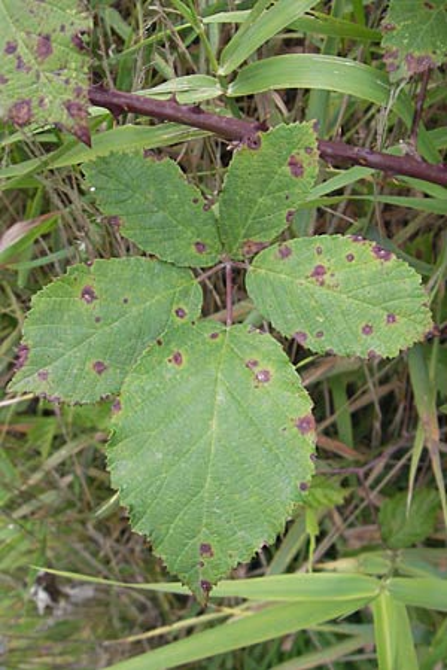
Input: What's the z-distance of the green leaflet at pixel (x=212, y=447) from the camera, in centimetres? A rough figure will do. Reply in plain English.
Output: Relative to the camera, the green leaflet at pixel (x=212, y=447) sits at a depth of 32 cm.
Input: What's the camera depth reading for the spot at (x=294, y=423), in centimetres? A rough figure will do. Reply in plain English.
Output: In camera coordinates, the spot at (x=294, y=423) has a depth of 32 cm.
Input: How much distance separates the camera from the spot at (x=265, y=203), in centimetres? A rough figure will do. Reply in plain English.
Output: The range from the camera to the spot at (x=265, y=203) is 33 cm.
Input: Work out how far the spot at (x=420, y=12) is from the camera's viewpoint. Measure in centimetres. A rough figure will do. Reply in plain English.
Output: From the lens, the spot at (x=420, y=12) is about 36 cm away.
